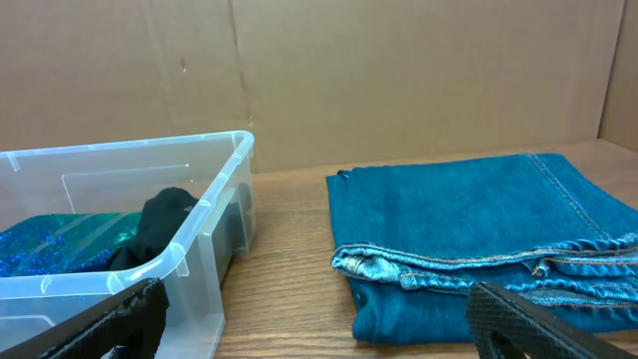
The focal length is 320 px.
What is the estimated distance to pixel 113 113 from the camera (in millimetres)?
582

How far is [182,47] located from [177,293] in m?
0.460

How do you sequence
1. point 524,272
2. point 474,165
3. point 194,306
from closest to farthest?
point 194,306
point 524,272
point 474,165

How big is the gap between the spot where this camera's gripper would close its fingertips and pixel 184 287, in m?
0.173

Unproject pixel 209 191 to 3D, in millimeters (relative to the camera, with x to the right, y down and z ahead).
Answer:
(-93, 12, 282)

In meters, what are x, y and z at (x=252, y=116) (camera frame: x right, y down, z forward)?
(-0.118, -0.115, 0.602)

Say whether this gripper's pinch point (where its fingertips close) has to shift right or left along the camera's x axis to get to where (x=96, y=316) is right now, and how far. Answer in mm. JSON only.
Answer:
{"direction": "left", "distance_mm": 46}

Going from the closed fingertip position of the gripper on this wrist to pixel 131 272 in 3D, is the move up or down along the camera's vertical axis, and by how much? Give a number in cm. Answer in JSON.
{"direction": "down", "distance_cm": 2.1}

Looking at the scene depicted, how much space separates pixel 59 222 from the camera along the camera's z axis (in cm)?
40.4

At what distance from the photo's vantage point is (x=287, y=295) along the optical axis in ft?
1.131

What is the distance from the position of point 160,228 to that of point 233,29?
14.08 inches

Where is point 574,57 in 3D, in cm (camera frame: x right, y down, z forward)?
(47.2, -22.0, 58.4)

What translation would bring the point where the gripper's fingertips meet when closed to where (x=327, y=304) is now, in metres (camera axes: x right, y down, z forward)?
(0.012, 0.093, 0.233)

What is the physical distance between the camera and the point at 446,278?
0.879 ft

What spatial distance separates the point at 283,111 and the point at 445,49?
1.014 ft

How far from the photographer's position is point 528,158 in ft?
1.387

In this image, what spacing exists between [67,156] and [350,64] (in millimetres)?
460

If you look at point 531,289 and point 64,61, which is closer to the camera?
point 531,289

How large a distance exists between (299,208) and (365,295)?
0.239m

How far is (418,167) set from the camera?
448 millimetres

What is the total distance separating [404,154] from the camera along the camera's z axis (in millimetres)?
646

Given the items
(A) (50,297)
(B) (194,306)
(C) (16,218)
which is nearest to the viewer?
(A) (50,297)

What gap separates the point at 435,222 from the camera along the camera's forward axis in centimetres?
34.7

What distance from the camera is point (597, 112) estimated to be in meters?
0.625

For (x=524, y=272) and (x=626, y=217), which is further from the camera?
(x=626, y=217)

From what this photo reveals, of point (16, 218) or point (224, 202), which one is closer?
point (224, 202)

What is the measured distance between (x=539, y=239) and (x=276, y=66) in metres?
0.463
